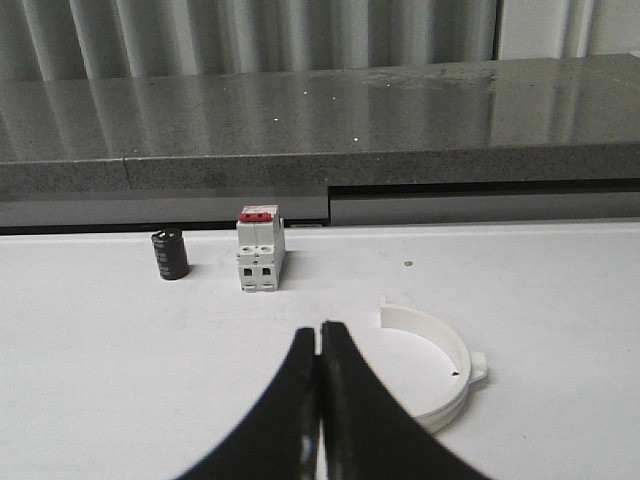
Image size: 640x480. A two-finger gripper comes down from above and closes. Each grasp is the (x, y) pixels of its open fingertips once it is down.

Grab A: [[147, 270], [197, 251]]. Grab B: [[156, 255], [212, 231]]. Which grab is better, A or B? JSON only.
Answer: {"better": "A", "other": "slips"}

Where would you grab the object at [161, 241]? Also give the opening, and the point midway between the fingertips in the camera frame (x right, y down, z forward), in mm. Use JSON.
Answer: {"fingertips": [[140, 274], [201, 247]], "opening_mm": 71, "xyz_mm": [-148, 33, 507]}

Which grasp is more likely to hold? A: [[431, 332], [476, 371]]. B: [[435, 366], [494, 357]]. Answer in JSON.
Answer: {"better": "B", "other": "too_narrow"}

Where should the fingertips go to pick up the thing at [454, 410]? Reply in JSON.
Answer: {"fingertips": [[432, 353], [473, 348]]}

